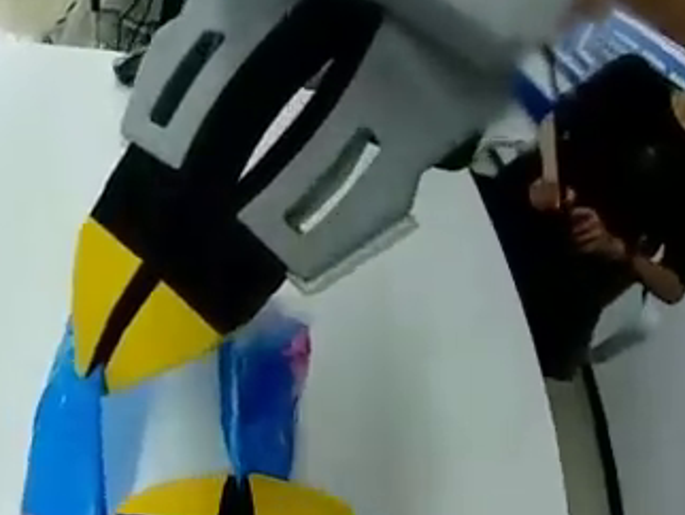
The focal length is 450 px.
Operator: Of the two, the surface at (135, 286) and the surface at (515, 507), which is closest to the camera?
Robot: The surface at (135, 286)
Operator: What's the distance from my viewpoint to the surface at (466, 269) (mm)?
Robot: 367 millimetres
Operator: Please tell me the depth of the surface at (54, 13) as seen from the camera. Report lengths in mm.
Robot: 2019 millimetres
